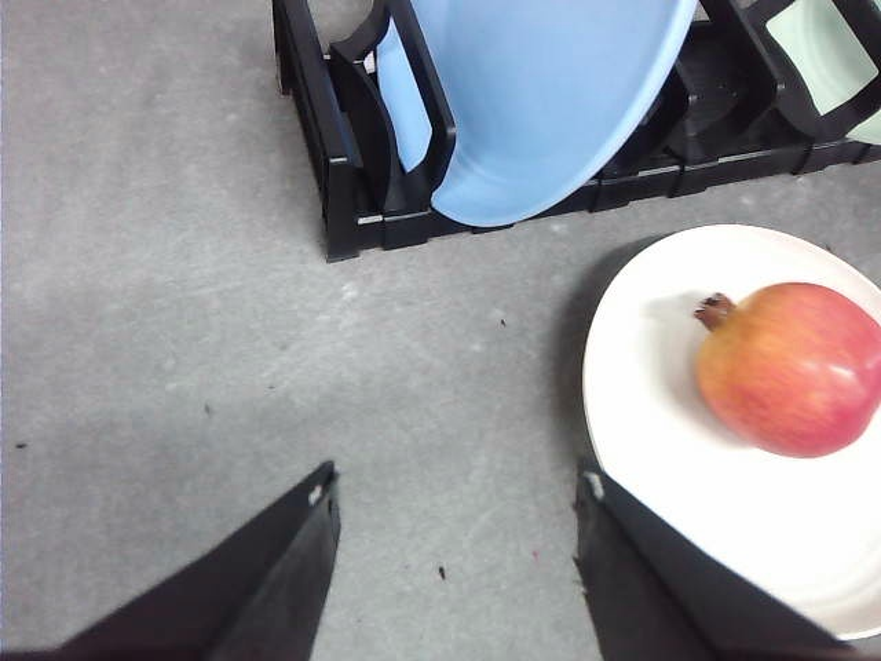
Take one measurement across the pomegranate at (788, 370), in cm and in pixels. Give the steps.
True size ~ 7.5 cm
Edges: (788, 282), (788, 455)
Size in the image = 455 - 282 = 173 px
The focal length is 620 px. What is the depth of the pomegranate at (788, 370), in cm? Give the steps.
Depth = focal length * true size / size in the image = 620 * 7.5 / 173 = 26.9 cm
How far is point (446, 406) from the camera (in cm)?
30.3
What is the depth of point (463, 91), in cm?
32.6
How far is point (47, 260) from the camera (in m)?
0.292
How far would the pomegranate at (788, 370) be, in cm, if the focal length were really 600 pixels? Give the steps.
Depth = focal length * true size / size in the image = 600 * 7.5 / 173 = 26.0 cm
